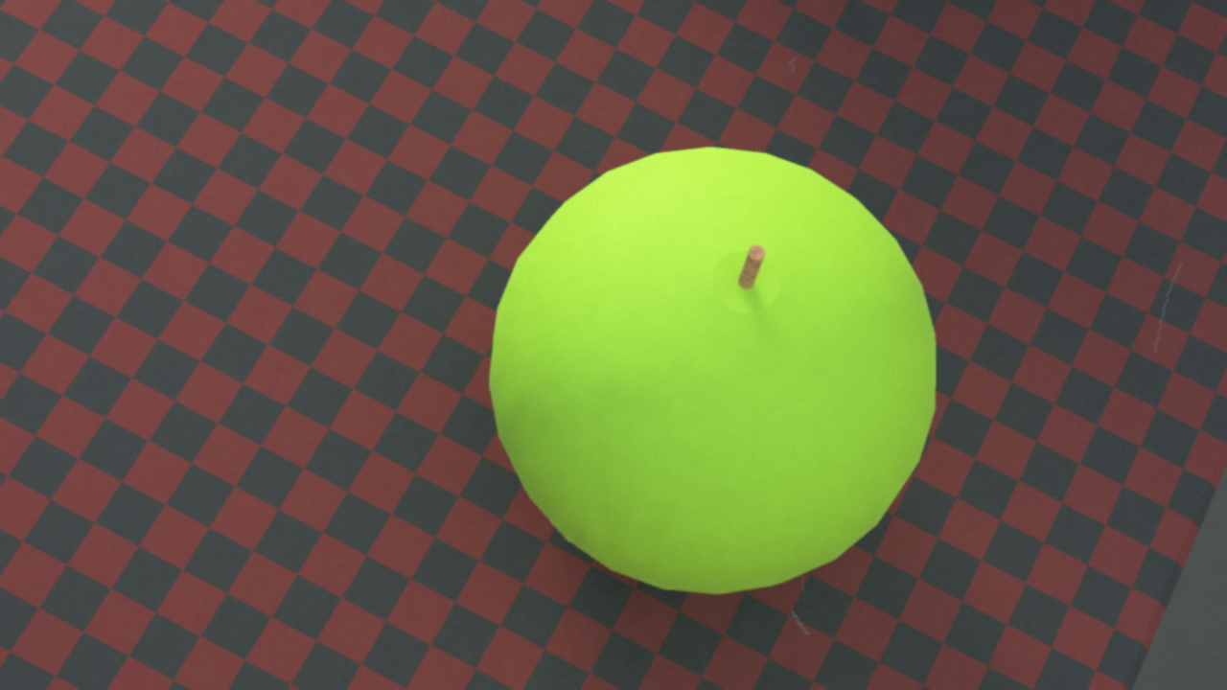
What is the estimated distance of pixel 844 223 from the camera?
14.40 inches

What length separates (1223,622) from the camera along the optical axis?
1212 mm

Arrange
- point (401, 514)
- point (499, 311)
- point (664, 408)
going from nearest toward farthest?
point (664, 408)
point (499, 311)
point (401, 514)

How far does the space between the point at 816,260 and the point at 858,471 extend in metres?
0.03

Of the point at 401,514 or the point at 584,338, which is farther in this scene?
the point at 401,514

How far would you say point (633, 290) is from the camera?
35.4cm

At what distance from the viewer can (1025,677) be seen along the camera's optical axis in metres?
0.40

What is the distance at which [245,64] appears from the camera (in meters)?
0.44

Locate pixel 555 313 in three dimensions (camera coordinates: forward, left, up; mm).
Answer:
(360, 9, 5)

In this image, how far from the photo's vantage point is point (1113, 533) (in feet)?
1.37

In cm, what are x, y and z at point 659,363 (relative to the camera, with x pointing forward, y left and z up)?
(35.0, -0.7, -0.3)

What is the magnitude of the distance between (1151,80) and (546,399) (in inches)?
6.37

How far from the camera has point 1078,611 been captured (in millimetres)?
410

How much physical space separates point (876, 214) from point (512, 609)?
0.10m

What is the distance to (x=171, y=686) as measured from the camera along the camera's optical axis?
1.270 ft

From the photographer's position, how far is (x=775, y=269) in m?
0.35

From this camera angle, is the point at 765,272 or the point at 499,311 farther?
the point at 499,311

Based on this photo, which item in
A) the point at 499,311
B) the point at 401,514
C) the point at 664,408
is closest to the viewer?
the point at 664,408

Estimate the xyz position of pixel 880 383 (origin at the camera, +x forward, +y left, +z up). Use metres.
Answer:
(0.358, -0.041, -0.006)

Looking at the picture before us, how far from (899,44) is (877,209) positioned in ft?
0.12

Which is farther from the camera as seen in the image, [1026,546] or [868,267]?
[1026,546]

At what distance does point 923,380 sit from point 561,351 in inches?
2.28

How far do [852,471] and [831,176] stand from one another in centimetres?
9.6
